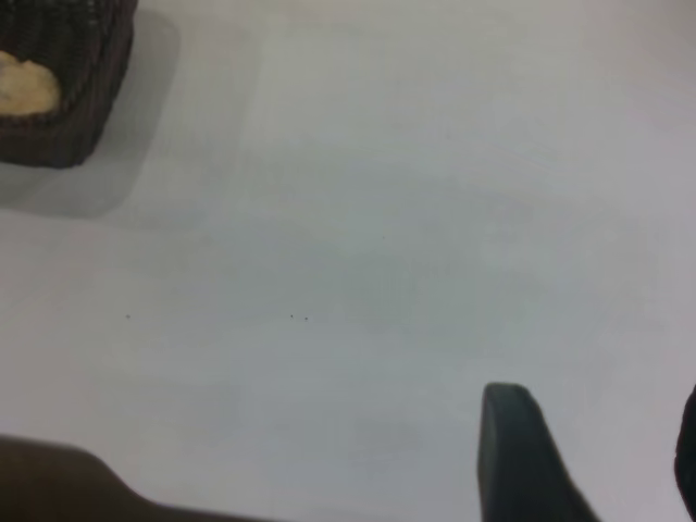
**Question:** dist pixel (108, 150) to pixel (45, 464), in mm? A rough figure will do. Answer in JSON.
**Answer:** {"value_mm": 226}

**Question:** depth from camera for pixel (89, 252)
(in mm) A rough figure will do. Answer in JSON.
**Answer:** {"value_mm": 454}

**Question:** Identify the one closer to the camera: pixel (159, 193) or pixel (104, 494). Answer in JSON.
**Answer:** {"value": "pixel (104, 494)"}

